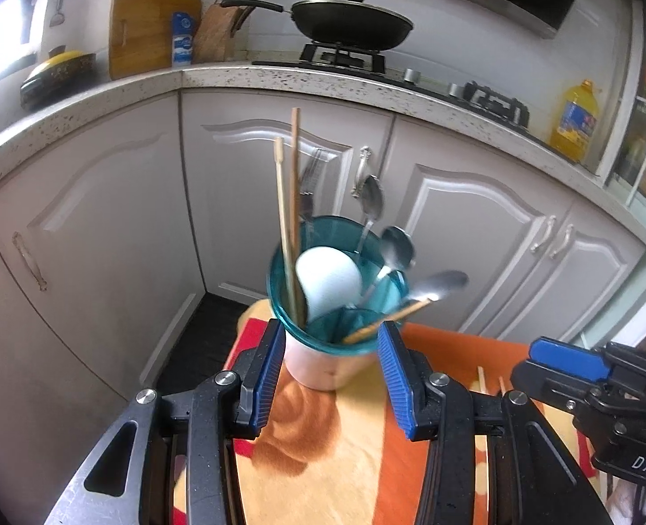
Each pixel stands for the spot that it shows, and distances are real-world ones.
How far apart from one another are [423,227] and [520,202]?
0.741ft

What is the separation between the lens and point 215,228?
2.234 feet

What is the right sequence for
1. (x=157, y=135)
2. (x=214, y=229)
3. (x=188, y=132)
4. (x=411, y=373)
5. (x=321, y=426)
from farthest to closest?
(x=214, y=229), (x=188, y=132), (x=157, y=135), (x=321, y=426), (x=411, y=373)

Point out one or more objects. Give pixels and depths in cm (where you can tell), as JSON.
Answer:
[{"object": "wooden handle", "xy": [394, 317]}, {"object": "white plastic spoon", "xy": [330, 279], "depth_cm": 21.0}]

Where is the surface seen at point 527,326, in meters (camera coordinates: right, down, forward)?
(0.648, 0.204, 0.674)

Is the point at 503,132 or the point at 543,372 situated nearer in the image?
the point at 543,372

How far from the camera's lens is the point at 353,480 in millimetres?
199

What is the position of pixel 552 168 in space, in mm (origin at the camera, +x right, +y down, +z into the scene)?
(436, -181, 361)

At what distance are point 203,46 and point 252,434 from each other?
0.99 meters

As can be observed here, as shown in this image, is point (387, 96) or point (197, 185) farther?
point (197, 185)

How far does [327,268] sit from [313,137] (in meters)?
0.36

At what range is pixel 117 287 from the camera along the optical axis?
0.44 metres

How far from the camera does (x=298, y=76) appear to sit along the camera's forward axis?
1.257ft

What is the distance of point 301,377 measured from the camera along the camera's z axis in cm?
25.3

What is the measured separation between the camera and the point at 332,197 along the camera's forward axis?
1.811 ft

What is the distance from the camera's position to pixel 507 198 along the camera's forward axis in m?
0.45

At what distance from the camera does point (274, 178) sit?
550 mm

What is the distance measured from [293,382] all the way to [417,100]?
44.5 centimetres
